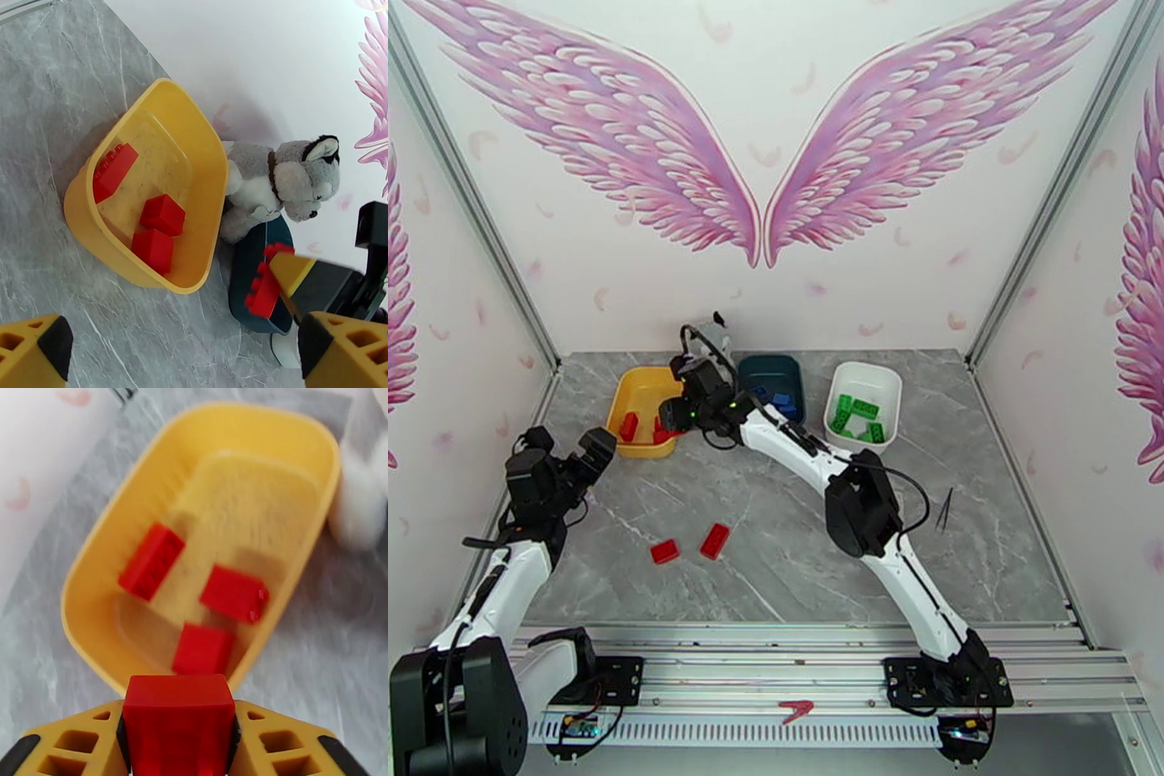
Prompt: Depth of the red lego at (x=178, y=706) from the viewer? In inches, please. Leave out the unit.
Response: 2.7

Prompt: If I want the fingers aimed exactly at the red lego at (x=178, y=706), how do I shift them without going forward? In inches, please.
Response: 0.1 left, 0.8 up

